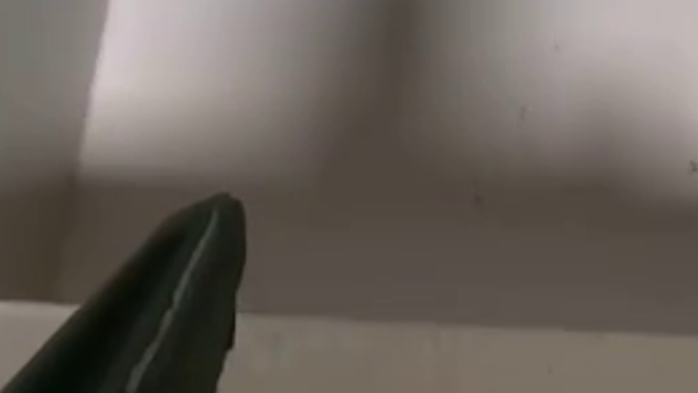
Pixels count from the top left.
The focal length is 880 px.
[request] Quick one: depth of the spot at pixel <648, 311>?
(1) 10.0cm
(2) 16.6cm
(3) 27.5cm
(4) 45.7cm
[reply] 3
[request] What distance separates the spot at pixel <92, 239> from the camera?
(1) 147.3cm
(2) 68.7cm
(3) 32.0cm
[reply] 3
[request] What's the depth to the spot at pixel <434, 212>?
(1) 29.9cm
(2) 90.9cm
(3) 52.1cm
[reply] 1
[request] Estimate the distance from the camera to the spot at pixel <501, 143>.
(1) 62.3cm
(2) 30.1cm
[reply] 2
